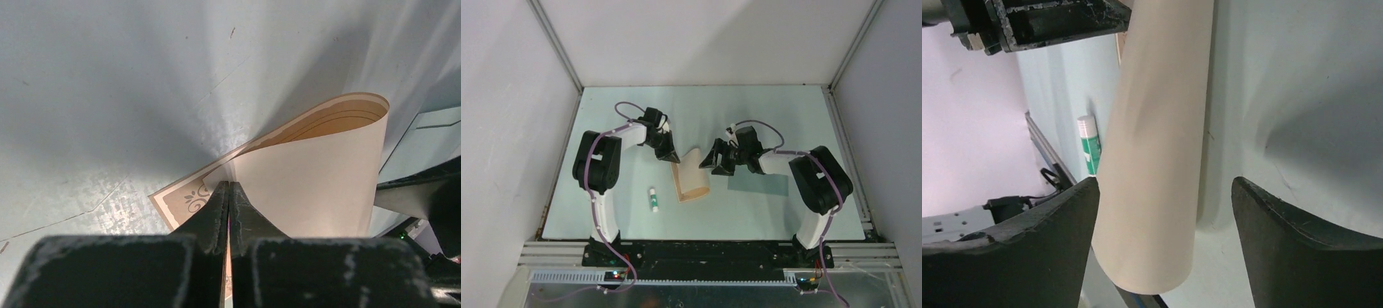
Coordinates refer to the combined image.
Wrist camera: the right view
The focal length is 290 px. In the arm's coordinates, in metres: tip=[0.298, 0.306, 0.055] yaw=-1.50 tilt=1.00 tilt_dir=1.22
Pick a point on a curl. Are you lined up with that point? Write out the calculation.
Curl: at (1160, 155)
Going straight down, the gripper lands at: (1226, 155)
Error right in the picture ≈ -0.014 m
Error up in the picture ≈ 0.007 m
Picture right, in the arm's axes = (cos(yaw), sin(yaw)) = (cos(-1.50), sin(-1.50)) = (0.071, -0.997)
Picture up, in the arm's axes = (-sin(yaw), cos(yaw)) = (0.997, 0.071)
Move = error right × picture right + error up × picture up = -0.014 × (0.071, -0.997) + 0.007 × (0.997, 0.071) = (0.006, 0.014) m
New position = tip + move = (0.298, 0.306) + (0.006, 0.014) = (0.304, 0.320) m
Length of the move = √(0.006² + 0.014²) = 0.015 m
Lined up (within 0.02 m)? 0.015 < 0.02, so yes
